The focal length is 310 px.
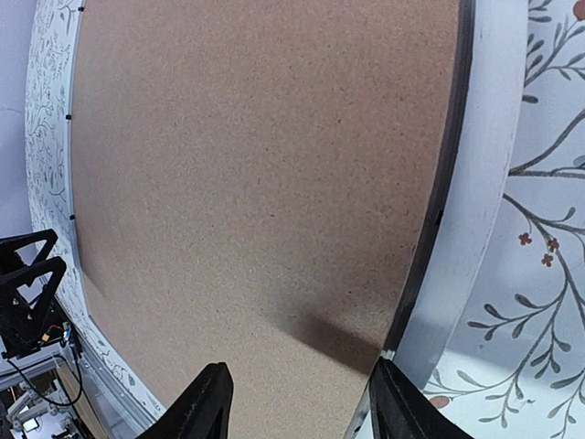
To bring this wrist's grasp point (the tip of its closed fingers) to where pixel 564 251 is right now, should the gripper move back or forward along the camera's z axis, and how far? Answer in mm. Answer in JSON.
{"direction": "back", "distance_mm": 23}

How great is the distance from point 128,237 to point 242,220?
11.6 cm

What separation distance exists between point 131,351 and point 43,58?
0.452m

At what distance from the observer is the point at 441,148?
0.080 meters

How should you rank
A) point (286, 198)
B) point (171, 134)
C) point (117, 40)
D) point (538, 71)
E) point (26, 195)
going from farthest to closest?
point (26, 195) > point (117, 40) > point (171, 134) > point (286, 198) > point (538, 71)

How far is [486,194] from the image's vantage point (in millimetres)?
80

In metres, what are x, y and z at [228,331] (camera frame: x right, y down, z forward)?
(-0.032, 0.057, 0.146)

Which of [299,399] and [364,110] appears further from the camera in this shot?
[299,399]

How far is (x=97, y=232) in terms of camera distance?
0.761ft

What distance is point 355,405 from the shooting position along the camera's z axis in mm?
111

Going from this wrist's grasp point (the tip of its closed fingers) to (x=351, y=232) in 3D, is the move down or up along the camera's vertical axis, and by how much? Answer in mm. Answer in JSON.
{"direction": "up", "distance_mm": 48}

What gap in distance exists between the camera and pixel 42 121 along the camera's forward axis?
1.143 ft

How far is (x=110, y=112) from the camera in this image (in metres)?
0.183

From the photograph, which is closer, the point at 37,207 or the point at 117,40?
the point at 117,40

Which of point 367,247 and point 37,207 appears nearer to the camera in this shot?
point 367,247

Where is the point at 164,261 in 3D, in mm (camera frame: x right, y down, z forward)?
(-75, 25, 169)

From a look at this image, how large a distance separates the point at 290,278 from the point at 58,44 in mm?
421

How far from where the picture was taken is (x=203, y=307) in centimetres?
15.5

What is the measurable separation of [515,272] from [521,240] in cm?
1.1

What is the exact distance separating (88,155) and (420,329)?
26.4 centimetres

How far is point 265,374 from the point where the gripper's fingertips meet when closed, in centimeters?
5.2

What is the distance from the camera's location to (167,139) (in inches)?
5.75

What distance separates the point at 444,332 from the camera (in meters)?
0.095

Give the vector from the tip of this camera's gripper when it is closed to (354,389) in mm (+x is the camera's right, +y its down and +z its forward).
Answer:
(22, 15, 16)

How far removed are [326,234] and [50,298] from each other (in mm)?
281

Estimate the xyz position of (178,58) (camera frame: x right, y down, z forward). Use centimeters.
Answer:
(-5.6, -7.7, 13.2)

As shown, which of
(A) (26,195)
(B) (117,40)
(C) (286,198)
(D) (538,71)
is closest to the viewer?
(D) (538,71)
